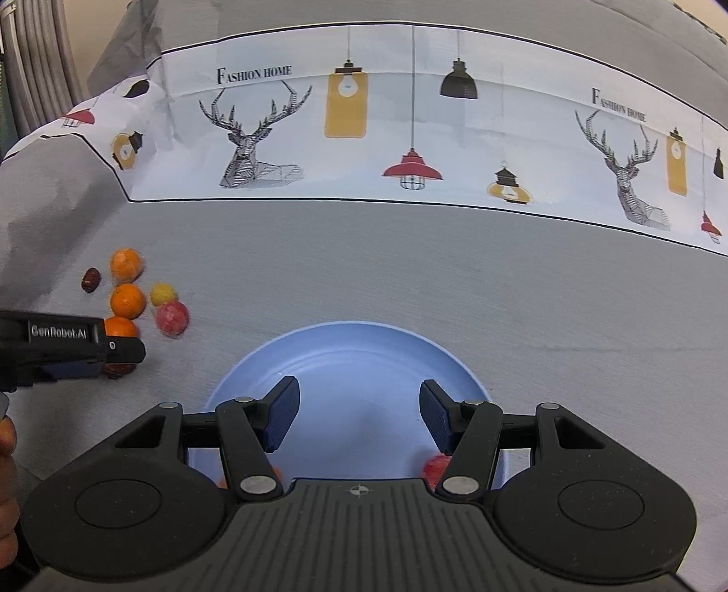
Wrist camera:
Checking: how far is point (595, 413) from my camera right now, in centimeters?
21.6 centimeters
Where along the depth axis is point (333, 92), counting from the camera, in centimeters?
45.1 centimeters
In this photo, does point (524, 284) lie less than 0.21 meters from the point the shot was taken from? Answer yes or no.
no
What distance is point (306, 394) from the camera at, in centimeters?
23.6 centimeters
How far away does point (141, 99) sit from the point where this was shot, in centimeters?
42.8 centimeters
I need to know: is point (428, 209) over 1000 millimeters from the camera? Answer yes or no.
no
